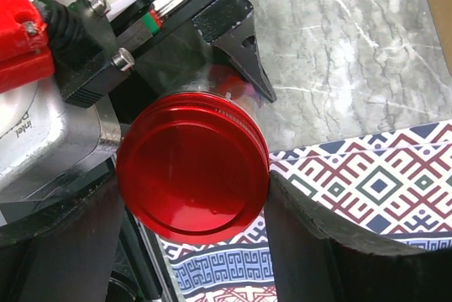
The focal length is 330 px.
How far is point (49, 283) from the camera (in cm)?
7.9
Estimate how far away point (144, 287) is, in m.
0.32
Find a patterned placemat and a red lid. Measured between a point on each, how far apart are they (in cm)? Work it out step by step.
Patterned placemat: pixel (396, 183), depth ≈ 24.7 cm
Red lid: pixel (193, 163), depth ≈ 13.2 cm
Gap across the image ≈ 15.1 cm
Depth gap = 24.7 - 13.2 = 11.5 cm
Distance = √(gap across the image² + depth gap²) = √(15.1² + 11.5²) = 19.0 cm
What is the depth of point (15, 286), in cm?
6.6
